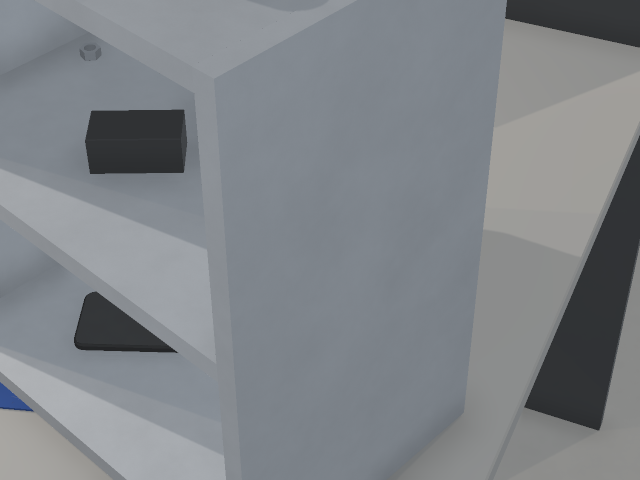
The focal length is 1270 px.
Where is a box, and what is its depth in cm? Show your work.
Pixel: (136, 141)
Edges: (85, 142), (186, 142)
Span in the image = 186 − 85 = 101 px
Physical span ≈ 7.6 cm
Depth = focal length × physical span / span in the image = 1270 × 7.6 / 101 = 95.6 cm
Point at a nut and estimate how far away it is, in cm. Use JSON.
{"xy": [90, 51], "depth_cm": 110.3}
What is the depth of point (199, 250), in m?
0.918
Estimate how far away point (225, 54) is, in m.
0.690
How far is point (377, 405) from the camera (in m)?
0.994
